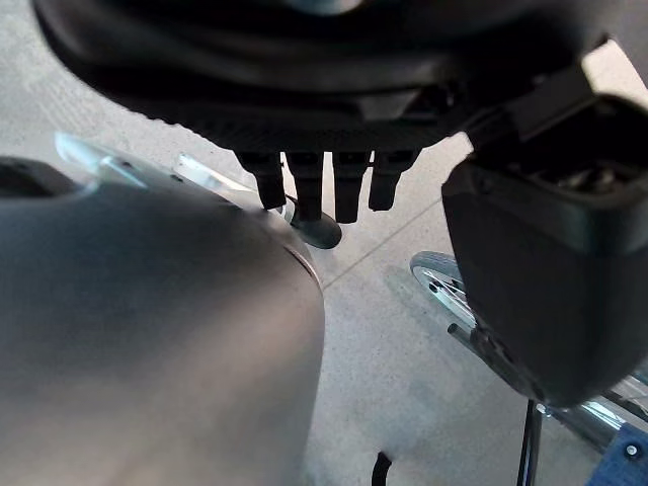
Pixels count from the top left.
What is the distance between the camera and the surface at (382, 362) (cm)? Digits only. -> 62.6
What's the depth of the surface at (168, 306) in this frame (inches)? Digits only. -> 3.2
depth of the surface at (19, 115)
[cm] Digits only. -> 53.7
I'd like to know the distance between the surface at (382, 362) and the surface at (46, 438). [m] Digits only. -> 0.601
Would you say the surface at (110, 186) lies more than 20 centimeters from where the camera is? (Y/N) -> N.
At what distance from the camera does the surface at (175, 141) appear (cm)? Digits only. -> 58.1
